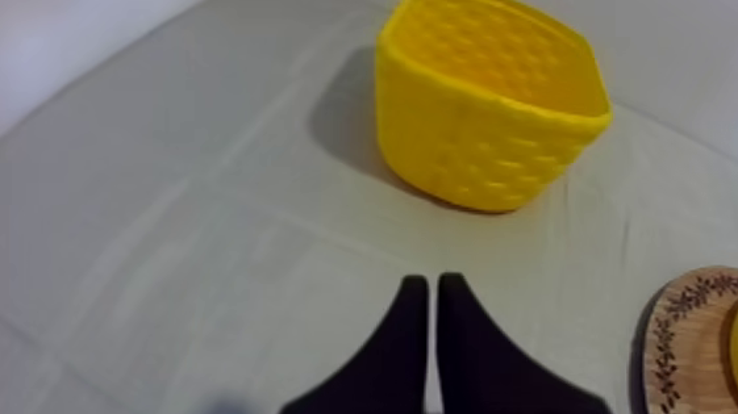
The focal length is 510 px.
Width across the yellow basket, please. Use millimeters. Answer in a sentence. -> My estimate is 173 mm.
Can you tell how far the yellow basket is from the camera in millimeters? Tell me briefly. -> Close to 347 mm.
